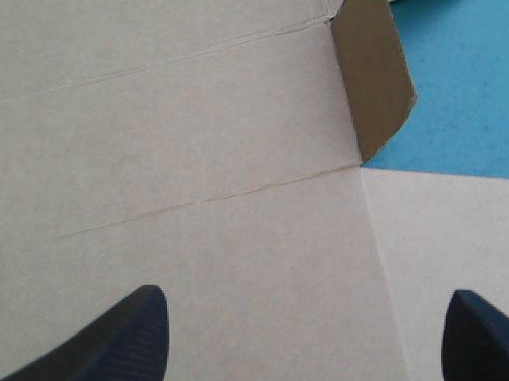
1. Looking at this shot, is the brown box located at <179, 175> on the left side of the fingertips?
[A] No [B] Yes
B
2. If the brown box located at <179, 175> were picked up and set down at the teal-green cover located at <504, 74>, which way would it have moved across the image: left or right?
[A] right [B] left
A
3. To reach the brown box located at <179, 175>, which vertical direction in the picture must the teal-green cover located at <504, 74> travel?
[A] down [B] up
A
